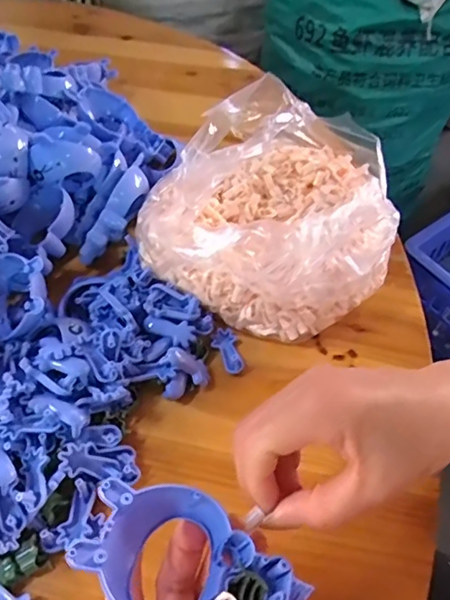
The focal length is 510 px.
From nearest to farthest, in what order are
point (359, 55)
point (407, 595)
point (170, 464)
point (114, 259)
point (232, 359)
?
point (407, 595) < point (170, 464) < point (232, 359) < point (114, 259) < point (359, 55)

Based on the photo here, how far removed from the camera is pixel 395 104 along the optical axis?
919mm

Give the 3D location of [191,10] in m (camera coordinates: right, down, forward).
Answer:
(-0.072, -0.617, 1.125)

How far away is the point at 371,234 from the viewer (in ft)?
1.283

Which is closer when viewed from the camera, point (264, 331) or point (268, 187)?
point (264, 331)

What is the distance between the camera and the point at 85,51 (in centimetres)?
69.1

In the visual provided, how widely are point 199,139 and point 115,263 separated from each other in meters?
0.129

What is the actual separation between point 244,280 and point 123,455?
0.146m

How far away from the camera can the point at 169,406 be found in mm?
362

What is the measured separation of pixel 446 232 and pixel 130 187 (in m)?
0.776

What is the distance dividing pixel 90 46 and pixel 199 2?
539 mm

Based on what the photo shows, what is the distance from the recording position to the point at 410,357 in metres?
0.383

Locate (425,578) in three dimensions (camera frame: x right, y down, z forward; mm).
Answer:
(117, 162, 290)

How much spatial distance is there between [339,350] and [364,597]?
16.6 centimetres

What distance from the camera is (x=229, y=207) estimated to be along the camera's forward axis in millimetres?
442

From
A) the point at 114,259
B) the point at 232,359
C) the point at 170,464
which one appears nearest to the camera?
the point at 170,464

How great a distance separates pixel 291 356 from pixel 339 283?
6.4 centimetres

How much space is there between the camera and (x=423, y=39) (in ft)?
2.798

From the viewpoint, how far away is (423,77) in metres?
0.889

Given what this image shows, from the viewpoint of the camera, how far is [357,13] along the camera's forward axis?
0.844 meters

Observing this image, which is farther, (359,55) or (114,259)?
(359,55)

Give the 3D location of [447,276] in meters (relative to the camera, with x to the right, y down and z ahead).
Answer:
(0.378, -0.039, 0.870)
